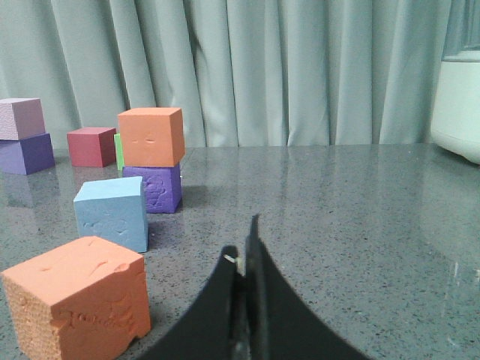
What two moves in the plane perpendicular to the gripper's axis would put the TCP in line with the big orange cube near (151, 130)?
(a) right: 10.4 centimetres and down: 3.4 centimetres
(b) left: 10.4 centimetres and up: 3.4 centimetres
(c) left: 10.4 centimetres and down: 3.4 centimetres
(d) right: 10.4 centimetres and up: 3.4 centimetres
c
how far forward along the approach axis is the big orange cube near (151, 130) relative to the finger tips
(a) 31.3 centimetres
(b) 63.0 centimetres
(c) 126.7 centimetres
a
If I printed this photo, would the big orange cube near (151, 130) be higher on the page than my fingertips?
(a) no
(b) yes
b
